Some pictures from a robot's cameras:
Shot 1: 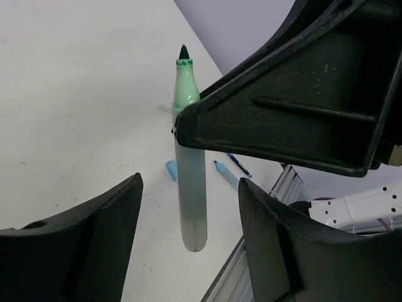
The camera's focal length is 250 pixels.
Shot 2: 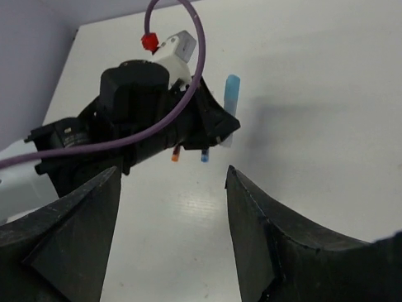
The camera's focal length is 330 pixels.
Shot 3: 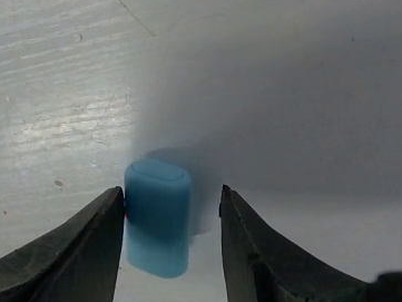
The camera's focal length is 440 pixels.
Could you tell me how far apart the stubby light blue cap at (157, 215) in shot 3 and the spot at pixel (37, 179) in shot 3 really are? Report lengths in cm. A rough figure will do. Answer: 5
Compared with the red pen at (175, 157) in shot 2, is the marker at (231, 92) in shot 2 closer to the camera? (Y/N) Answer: Y
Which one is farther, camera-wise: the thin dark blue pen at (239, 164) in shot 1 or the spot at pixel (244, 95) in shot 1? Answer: thin dark blue pen at (239, 164) in shot 1
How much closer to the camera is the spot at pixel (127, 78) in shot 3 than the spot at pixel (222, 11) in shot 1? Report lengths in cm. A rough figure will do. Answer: 60
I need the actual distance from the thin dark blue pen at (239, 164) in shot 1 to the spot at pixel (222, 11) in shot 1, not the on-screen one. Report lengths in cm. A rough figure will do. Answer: 47
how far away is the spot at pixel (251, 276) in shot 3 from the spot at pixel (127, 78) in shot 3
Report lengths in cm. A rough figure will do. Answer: 9
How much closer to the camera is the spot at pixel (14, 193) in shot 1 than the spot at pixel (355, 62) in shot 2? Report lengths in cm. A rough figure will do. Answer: 19
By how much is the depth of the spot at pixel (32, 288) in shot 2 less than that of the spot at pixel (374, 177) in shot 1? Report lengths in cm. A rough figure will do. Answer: 65
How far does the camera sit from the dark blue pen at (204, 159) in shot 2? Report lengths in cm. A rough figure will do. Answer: 58
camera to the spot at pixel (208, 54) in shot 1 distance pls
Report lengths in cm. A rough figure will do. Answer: 82
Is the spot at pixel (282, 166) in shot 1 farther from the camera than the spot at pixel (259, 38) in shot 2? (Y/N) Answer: Y
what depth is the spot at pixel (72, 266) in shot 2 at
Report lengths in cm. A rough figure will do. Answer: 9
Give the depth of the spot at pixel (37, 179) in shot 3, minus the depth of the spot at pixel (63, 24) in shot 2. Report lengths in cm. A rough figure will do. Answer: -77
